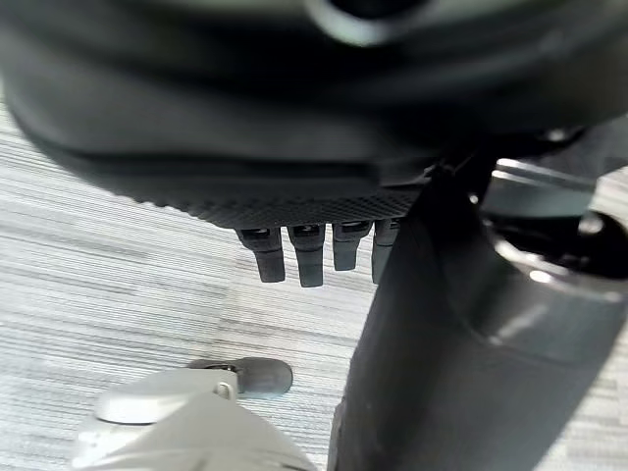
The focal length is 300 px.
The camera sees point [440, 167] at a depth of 6.2 centimeters.
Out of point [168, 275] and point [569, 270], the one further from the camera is point [168, 275].
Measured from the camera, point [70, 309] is 50.8 centimeters away.
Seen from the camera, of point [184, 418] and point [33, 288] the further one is point [33, 288].
